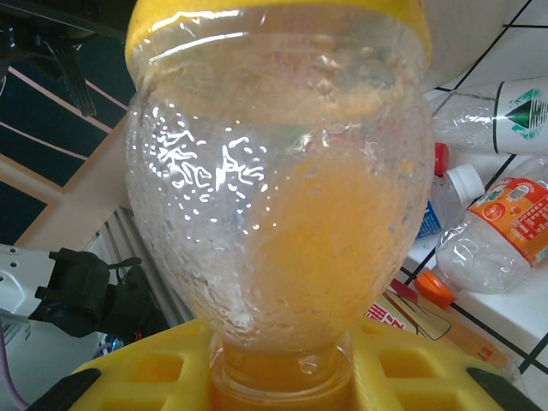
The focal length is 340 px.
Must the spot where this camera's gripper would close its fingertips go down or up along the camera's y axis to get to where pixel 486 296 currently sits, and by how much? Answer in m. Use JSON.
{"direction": "down", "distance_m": 0.035}

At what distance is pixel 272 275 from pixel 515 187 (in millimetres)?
253

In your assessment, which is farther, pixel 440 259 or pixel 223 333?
pixel 440 259

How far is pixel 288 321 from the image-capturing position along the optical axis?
2.42 inches

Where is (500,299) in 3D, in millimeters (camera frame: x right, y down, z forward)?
(176, 70, 260)

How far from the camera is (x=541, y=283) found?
250 millimetres

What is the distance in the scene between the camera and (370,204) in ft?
0.203

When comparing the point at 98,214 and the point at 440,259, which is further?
the point at 98,214

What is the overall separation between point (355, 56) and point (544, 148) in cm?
29.1

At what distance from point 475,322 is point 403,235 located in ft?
0.808

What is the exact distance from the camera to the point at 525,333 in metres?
0.241

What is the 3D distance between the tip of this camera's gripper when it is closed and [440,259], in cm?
21.3

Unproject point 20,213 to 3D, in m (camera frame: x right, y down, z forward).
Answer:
(-0.479, 0.009, 0.632)

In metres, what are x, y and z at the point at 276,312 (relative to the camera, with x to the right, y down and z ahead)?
(0.001, 0.019, 0.061)

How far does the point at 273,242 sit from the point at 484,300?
27.5 cm

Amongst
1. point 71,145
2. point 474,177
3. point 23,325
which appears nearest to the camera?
point 474,177

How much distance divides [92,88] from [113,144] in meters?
0.108

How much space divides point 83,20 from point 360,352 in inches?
5.46

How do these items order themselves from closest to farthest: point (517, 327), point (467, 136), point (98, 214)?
1. point (517, 327)
2. point (467, 136)
3. point (98, 214)

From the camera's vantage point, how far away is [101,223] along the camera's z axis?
0.723 metres

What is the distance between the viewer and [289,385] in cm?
6.2

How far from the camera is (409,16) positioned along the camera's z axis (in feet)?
0.214

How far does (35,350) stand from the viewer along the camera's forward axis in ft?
1.840

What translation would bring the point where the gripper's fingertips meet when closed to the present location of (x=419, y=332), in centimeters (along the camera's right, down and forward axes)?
(9.4, 4.7, 12.8)

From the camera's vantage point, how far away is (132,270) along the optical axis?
1.778 feet

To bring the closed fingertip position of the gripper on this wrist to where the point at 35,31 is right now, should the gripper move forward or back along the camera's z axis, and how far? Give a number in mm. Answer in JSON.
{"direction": "forward", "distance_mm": 51}

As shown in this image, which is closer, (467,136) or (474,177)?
(474,177)
